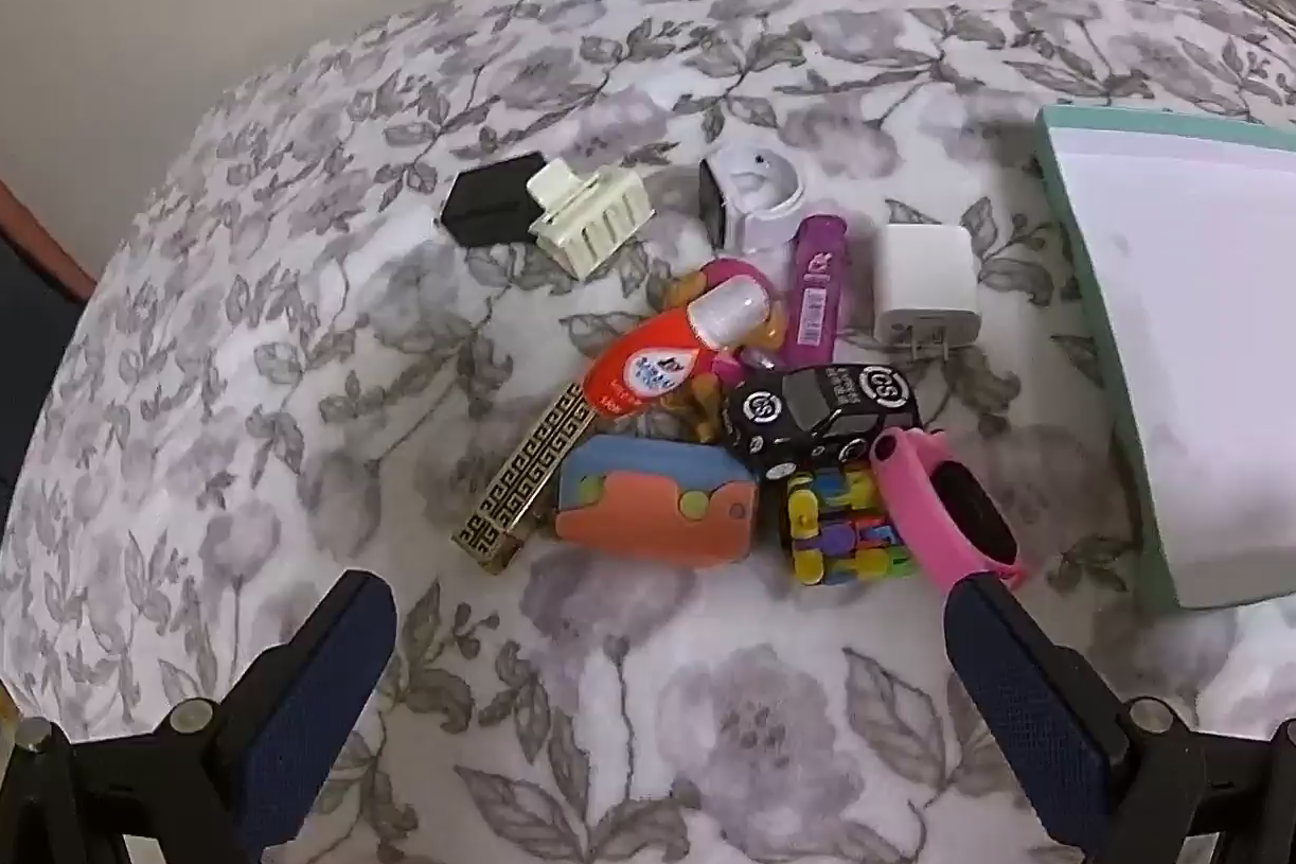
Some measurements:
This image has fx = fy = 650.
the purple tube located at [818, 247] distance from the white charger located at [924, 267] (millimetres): 51
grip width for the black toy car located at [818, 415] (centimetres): 3
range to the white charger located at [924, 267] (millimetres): 232
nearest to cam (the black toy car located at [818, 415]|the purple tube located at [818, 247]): black toy car
